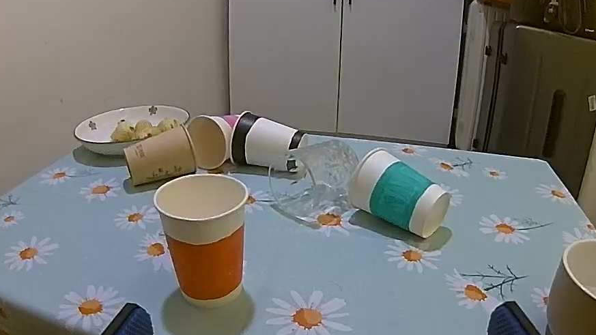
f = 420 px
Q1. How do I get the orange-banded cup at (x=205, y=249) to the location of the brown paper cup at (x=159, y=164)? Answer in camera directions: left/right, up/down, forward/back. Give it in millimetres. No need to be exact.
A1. left 120, then up 77, then forward 214

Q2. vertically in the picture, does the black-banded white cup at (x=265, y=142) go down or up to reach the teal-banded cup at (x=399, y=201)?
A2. down

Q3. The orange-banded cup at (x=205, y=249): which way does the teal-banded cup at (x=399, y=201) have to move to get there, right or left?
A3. left

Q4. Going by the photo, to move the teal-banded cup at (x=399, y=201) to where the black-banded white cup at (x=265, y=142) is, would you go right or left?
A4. left

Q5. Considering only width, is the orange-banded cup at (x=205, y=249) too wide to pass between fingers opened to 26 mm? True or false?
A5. true

